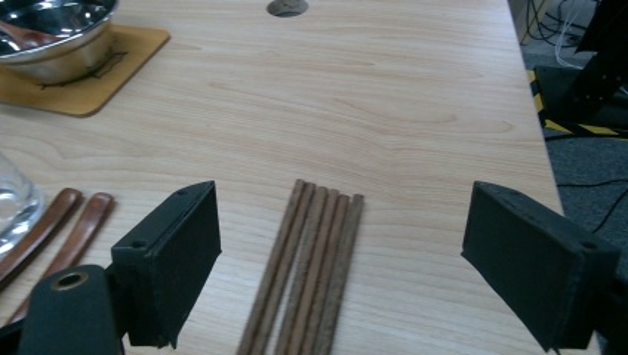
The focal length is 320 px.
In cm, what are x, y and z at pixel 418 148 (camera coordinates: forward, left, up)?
(23.7, -7.8, 2.1)

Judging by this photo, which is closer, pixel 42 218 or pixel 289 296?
pixel 289 296

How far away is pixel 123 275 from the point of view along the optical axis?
0.061 meters

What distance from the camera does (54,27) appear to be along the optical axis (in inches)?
12.51

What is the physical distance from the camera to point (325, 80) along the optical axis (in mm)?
290

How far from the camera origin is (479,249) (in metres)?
0.086

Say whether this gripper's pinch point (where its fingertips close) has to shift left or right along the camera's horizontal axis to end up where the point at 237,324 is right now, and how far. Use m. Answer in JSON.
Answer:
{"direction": "left", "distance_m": 0.048}

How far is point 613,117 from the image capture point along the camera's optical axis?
1039 millimetres

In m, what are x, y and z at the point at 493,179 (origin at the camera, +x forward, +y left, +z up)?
(0.218, -0.123, -0.002)

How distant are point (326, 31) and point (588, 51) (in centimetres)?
115.4

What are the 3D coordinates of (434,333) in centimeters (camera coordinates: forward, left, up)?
(16.3, -6.2, -8.0)

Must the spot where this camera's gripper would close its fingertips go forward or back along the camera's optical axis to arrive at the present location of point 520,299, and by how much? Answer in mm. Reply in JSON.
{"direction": "back", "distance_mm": 40}

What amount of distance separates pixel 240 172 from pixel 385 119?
0.121m

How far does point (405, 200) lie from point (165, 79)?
24.2cm

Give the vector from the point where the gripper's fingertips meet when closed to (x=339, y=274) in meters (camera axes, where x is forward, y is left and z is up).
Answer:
(0.063, -0.006, -0.046)

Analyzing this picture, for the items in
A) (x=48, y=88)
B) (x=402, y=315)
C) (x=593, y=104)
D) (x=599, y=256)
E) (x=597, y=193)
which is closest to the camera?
(x=599, y=256)

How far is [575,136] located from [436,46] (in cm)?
99.2

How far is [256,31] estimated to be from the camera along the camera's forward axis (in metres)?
0.346

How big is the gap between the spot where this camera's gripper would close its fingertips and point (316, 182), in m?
0.110

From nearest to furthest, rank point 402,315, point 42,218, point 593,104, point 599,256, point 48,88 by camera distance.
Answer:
point 599,256 < point 402,315 < point 42,218 < point 48,88 < point 593,104

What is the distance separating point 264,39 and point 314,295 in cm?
27.1

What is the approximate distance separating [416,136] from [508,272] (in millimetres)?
180

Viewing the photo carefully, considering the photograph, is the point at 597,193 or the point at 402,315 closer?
the point at 402,315

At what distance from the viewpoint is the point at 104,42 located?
11.41 inches

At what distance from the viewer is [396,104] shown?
0.267m

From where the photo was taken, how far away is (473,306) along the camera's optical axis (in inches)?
6.68

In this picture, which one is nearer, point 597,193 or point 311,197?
point 311,197
